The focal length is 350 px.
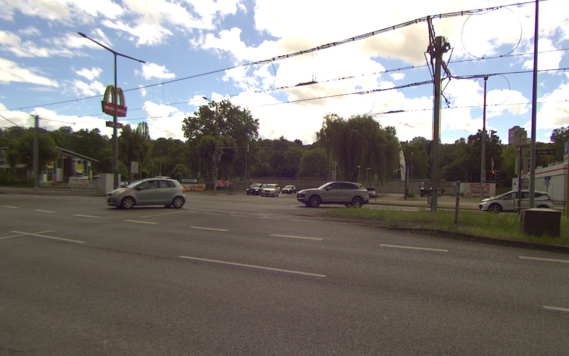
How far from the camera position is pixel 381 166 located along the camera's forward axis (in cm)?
5900

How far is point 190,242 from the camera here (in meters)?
8.22

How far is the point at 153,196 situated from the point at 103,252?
11.2 meters

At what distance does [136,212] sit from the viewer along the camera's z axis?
48.2ft

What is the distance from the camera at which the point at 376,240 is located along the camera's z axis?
880 cm

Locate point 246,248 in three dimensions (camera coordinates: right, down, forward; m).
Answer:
(-0.82, 1.47, 7.55)

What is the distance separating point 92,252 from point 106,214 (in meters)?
7.23

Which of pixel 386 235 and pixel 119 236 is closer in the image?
pixel 119 236

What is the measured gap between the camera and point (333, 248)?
7.72 meters

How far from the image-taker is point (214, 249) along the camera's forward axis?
742 centimetres

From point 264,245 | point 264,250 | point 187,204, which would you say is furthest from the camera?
point 187,204

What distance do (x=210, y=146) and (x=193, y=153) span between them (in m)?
11.9

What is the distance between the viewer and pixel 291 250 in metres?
7.42

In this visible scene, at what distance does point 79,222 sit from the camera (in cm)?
1136

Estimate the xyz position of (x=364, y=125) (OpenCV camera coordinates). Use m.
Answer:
(13.67, -8.47, 59.27)

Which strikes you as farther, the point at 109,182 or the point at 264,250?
the point at 109,182

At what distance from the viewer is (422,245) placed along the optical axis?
26.5 feet

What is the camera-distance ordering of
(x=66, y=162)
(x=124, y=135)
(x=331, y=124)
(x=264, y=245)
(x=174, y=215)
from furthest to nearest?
(x=66, y=162), (x=331, y=124), (x=124, y=135), (x=174, y=215), (x=264, y=245)

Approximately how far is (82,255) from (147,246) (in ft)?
4.30

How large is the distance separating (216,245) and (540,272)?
248 inches

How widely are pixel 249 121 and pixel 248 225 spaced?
56571 mm

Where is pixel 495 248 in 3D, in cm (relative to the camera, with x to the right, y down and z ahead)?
(479, 155, 775)

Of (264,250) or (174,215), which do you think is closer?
(264,250)
